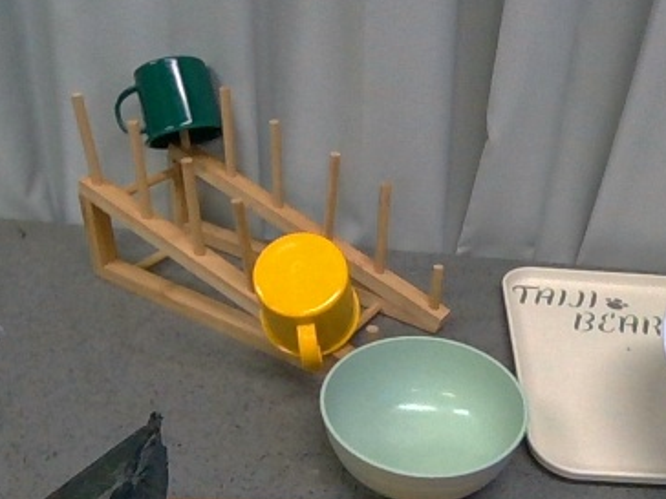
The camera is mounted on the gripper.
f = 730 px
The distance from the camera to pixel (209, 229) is 760 mm.
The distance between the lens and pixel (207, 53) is 709 mm.
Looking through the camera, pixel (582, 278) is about 716 mm away.
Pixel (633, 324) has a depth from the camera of 650 mm.
